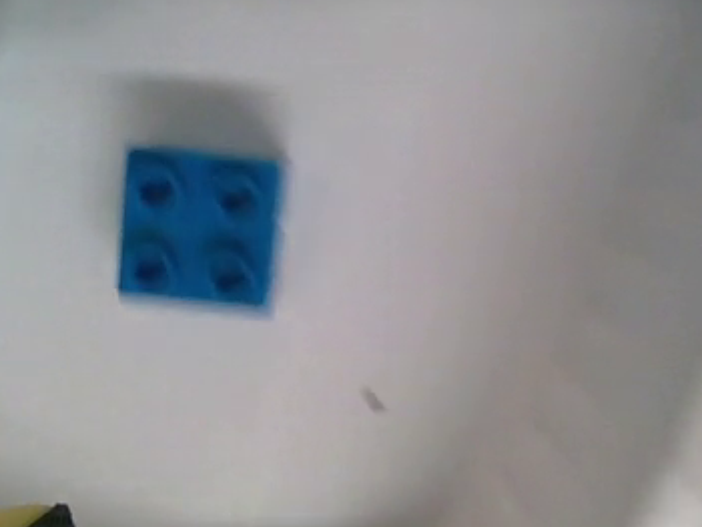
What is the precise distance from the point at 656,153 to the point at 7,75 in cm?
14.1

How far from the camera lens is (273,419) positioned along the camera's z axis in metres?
0.191

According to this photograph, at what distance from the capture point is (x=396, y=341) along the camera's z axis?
0.188 meters

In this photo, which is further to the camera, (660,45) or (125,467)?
(125,467)

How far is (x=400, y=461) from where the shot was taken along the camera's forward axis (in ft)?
0.634

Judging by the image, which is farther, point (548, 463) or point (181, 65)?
point (548, 463)

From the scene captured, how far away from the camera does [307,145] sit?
7.04 inches

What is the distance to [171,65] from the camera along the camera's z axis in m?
0.175

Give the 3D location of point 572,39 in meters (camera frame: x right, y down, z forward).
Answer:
(0.050, -0.050, 0.174)

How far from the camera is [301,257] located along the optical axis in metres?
0.184

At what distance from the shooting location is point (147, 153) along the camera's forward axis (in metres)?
0.164

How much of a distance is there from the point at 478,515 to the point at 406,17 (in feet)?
0.401

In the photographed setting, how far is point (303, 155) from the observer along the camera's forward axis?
0.179 m

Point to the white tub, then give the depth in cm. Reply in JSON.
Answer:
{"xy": [586, 175], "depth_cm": 17.9}

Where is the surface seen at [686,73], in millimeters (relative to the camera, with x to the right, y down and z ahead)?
(72, -41, 164)

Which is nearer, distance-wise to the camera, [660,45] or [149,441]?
[660,45]

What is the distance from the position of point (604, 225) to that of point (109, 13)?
0.391ft
